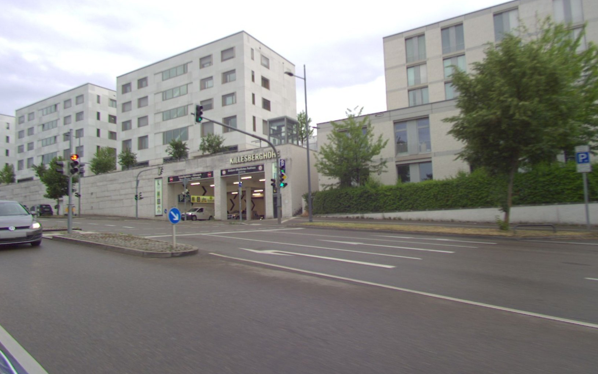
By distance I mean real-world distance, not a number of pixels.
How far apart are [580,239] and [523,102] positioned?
5.02 m

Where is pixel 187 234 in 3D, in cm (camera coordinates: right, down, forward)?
(-473, 197, 1555)

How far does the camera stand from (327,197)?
28.0 metres

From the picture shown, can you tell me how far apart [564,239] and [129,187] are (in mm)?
47548

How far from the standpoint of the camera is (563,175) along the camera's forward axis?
17.6 metres

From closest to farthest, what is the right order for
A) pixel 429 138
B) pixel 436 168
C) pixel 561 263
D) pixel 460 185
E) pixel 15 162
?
pixel 561 263 → pixel 460 185 → pixel 436 168 → pixel 429 138 → pixel 15 162

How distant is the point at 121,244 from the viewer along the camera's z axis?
418 inches

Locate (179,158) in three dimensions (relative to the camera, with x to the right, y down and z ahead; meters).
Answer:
(-14.70, -3.34, 45.13)

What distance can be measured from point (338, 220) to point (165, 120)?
124ft

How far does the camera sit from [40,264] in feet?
26.7

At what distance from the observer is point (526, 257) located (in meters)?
8.54

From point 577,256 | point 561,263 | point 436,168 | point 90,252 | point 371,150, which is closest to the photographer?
point 561,263

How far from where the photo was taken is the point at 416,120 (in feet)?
98.9

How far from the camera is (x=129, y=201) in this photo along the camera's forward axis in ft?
158

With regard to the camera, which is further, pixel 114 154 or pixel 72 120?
pixel 72 120

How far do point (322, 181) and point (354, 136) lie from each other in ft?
26.6

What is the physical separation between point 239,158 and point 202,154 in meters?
6.91

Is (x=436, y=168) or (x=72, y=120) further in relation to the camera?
(x=72, y=120)

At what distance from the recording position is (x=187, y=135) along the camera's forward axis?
50145 mm

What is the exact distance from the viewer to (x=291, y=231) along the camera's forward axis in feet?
59.4

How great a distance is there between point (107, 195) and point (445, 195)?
45317mm

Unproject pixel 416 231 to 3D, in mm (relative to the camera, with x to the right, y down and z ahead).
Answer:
(5113, 1872, 15857)

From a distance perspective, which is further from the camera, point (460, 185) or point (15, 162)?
point (15, 162)
